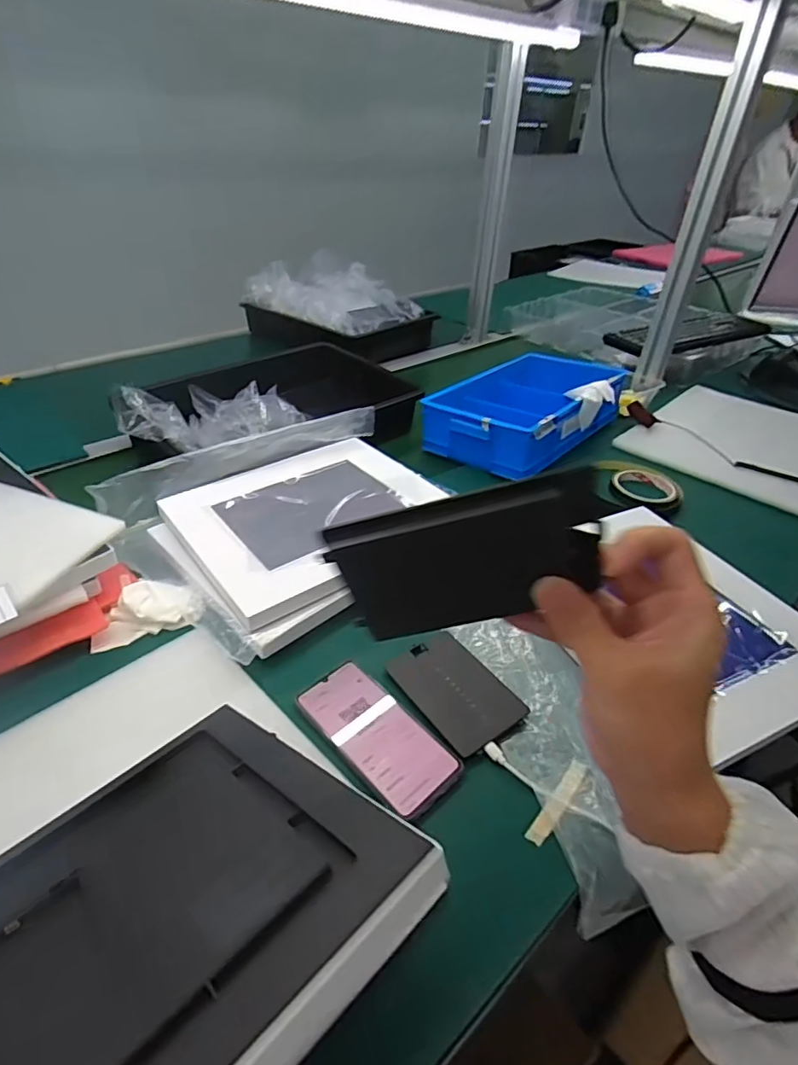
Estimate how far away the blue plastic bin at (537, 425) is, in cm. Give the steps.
Edges: (427, 453), (622, 368)
True size across the view ≈ 36.5 cm
Size in the image = √((622 - 427)² + (453 - 368)²) = 213 px
Focal length ≈ 540 px
Distance from the camera = focal length × true size / size in the image = 540 × 36.5 / 213 = 92.5 cm
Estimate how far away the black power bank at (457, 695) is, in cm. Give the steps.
Edges: (412, 647), (500, 739)
True size across the view ≈ 12.1 cm
Size in the image = √((500 - 412)² + (739 - 647)²) = 127 px
Distance from the camera = focal length × true size / size in the image = 540 × 12.1 / 127 = 51.4 cm
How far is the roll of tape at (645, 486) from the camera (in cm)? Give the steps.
Edges: (610, 475), (682, 500)
True size across the view ≈ 11.3 cm
Size in the image = √((682 - 610)² + (500 - 475)²) = 76 px
Distance from the camera = focal length × true size / size in the image = 540 × 11.3 / 76 = 80.3 cm
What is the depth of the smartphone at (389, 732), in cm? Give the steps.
Edges: (320, 680), (438, 799)
True size across the view ≈ 14.8 cm
Size in the image = √((438 - 320)² + (799 - 680)²) = 168 px
Distance from the camera = focal length × true size / size in the image = 540 × 14.8 / 168 = 47.6 cm
